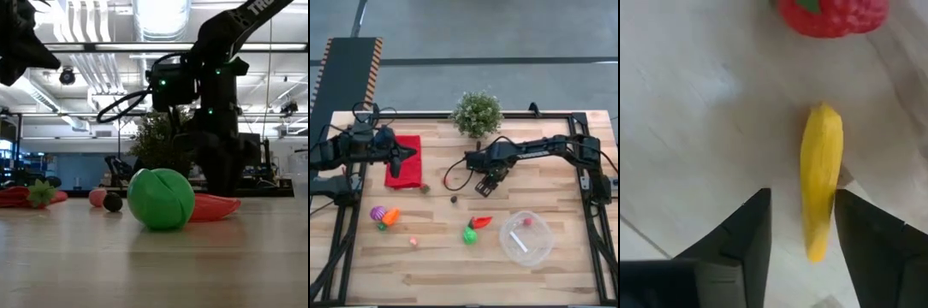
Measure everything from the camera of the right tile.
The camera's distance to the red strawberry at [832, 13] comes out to 7.3 centimetres.
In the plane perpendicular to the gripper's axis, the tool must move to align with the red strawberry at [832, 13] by 0.3 centimetres to the right and 6.5 centimetres up.
